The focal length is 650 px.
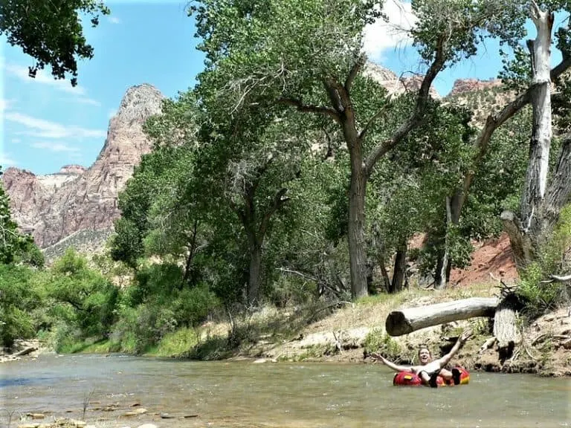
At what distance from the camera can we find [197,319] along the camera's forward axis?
28344 millimetres

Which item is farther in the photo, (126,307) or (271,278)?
(126,307)

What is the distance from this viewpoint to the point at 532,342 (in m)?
12.6

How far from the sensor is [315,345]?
61.5 ft

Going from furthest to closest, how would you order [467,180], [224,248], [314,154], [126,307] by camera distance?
1. [126,307]
2. [224,248]
3. [314,154]
4. [467,180]

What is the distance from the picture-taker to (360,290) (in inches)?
836

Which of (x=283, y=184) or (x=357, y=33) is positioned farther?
(x=283, y=184)

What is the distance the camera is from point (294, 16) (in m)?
18.9

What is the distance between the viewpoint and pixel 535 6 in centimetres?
1914

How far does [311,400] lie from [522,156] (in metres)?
21.5

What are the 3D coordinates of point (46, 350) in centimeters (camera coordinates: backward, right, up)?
(-4556, -1687, -963)

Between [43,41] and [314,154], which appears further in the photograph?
[314,154]

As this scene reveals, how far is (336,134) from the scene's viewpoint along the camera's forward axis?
27.4 meters

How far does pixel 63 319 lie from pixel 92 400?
39.0 metres

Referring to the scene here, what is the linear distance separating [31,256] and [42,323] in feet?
19.9

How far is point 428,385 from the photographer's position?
11281 mm

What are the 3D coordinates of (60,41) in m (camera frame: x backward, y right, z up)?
(-12.98, -4.52, 3.46)

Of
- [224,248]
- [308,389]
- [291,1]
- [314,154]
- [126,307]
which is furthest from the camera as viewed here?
[126,307]

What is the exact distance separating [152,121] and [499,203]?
63.6 feet

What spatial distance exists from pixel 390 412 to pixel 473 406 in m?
1.19

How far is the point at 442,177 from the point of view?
2266 cm

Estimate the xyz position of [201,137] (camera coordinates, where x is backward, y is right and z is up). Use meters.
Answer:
(-22.03, -2.88, 2.63)

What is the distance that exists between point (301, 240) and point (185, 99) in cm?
928
